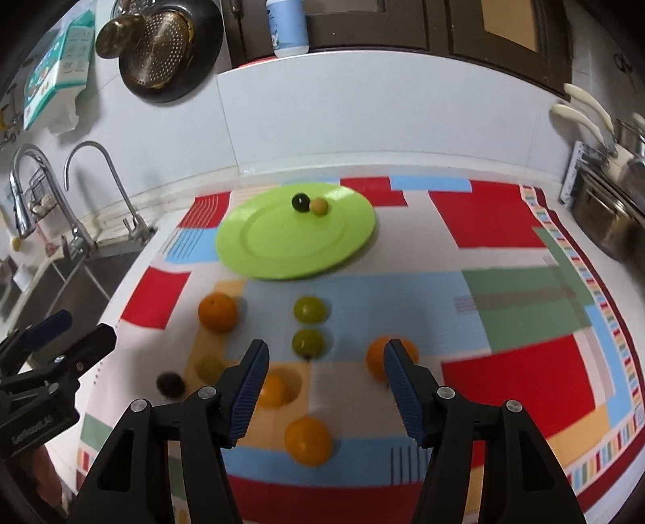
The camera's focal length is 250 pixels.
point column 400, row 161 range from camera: 385 millimetres
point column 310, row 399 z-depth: 182 millimetres
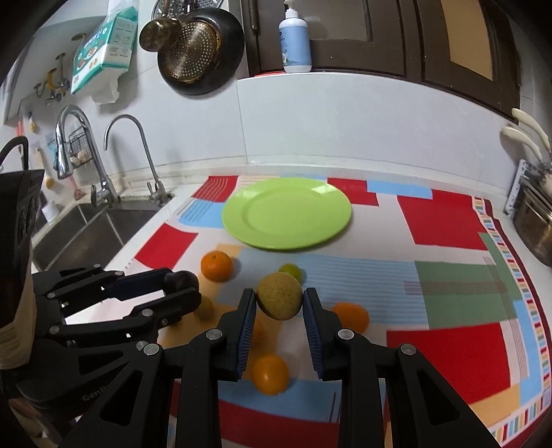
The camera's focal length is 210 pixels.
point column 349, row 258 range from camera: 276 millimetres
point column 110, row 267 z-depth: 296 millimetres
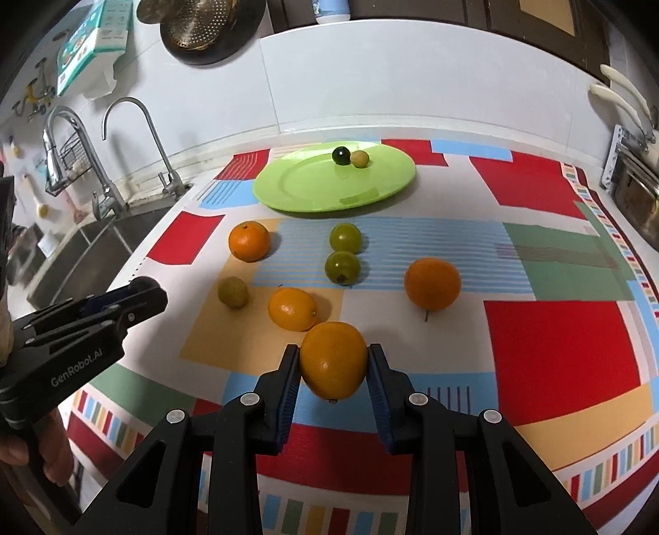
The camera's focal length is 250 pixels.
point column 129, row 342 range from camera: 193 millimetres
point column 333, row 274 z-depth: 193 millimetres
